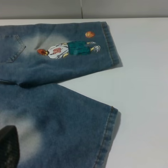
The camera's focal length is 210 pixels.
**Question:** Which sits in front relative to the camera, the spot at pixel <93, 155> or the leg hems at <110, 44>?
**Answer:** the spot at pixel <93, 155>

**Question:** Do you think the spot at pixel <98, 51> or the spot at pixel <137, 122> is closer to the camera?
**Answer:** the spot at pixel <137, 122>

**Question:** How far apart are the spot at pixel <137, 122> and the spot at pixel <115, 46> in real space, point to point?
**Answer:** approximately 9 inches

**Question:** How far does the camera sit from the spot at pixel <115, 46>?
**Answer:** approximately 22 inches

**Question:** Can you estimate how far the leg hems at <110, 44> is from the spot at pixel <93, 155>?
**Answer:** approximately 12 inches

